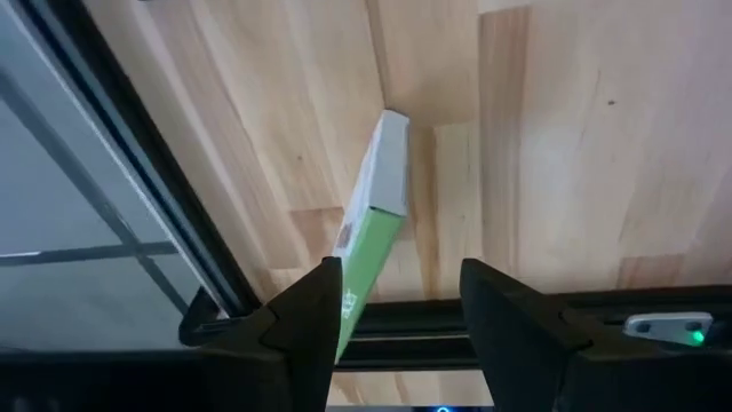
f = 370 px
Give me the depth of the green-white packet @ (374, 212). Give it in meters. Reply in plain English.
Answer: The depth of the green-white packet @ (374, 212) is 0.130 metres.
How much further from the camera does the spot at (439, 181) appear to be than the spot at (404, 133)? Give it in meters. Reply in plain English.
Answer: Relative to the camera, the spot at (439, 181) is deeper than the spot at (404, 133) by 0.035 metres.
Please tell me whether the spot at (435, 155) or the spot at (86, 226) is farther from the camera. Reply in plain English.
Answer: Of the spot at (435, 155) and the spot at (86, 226), the camera is farther from the spot at (86, 226).
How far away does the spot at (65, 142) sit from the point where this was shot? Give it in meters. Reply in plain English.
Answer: From the viewpoint of this photo, the spot at (65, 142) is 1.300 metres away.
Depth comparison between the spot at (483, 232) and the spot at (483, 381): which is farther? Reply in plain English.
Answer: Of the spot at (483, 232) and the spot at (483, 381), the one with the larger depth is the spot at (483, 381).
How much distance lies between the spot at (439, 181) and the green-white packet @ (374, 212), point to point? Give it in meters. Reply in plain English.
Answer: Between the spot at (439, 181) and the green-white packet @ (374, 212), the distance is 0.099 metres.
